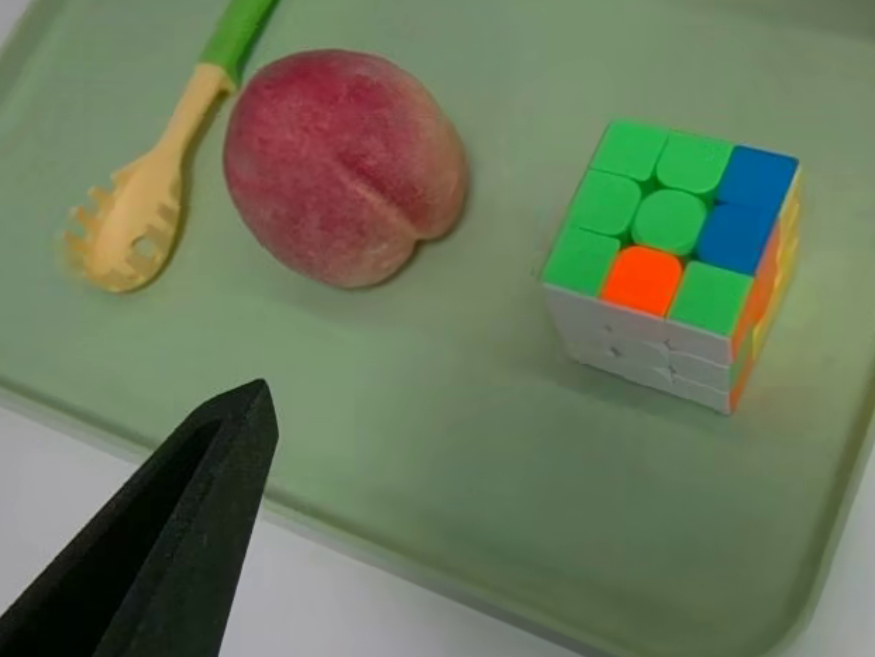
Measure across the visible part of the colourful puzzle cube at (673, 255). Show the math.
Real size: about 7.2 cm
Endpoints: (628, 378), (716, 139)
Size in the image = sqrt((716 - 628)^2 + (378 - 139)^2) = 255 px
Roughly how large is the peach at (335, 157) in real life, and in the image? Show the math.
Real size: about 6.9 cm
Endpoints: (266, 67), (411, 254)
Size in the image = sqrt((411 - 266)^2 + (254 - 67)^2) = 237 px
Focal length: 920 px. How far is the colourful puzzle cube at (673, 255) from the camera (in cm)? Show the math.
Depth = focal length * real size / size in the image = 920 * 7.2 / 255 = 26.0 cm
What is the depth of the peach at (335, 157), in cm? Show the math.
Depth = focal length * real size / size in the image = 920 * 6.9 / 237 = 26.8 cm
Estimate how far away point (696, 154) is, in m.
0.25
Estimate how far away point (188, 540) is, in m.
0.09
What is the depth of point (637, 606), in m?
0.27
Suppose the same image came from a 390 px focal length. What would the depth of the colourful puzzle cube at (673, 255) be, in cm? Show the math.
Depth = focal length * real size / size in the image = 390 * 7.2 / 255 = 11.0 cm
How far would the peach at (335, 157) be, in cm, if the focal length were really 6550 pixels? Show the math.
Depth = focal length * real size / size in the image = 6550 * 6.9 / 237 = 190.7 cm
